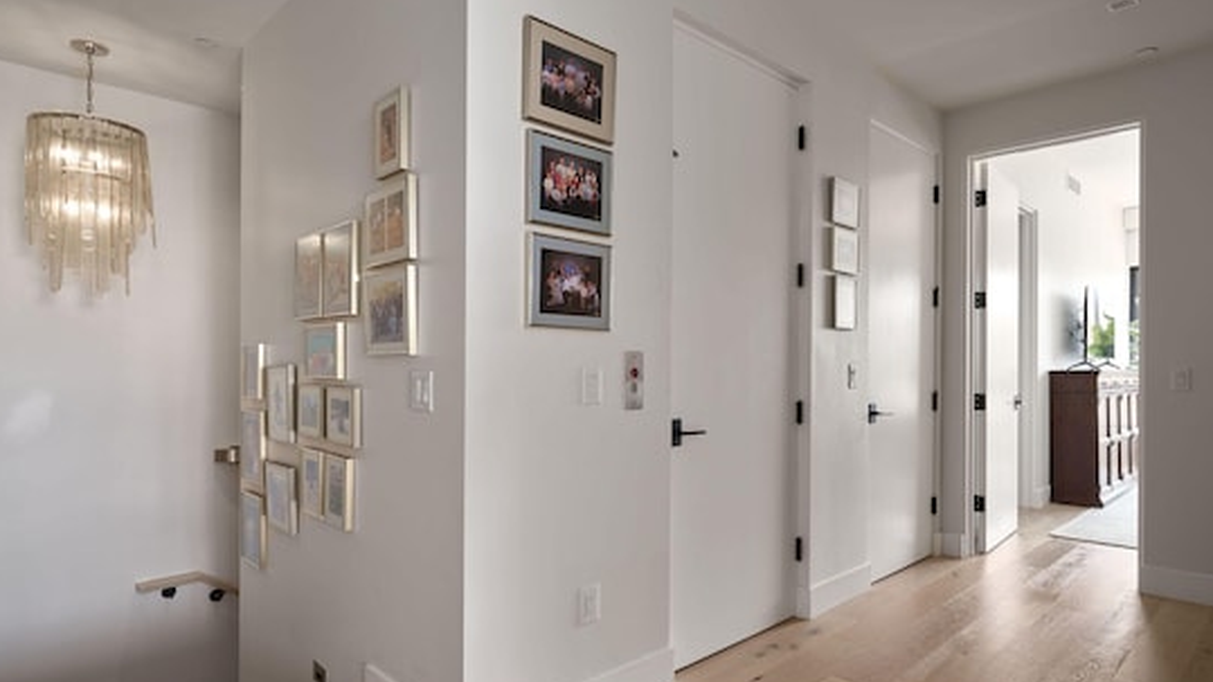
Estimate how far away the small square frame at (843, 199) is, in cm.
337.1
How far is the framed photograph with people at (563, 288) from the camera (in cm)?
217.2
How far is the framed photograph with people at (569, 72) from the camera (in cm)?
216.8
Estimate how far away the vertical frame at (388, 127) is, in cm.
223.1
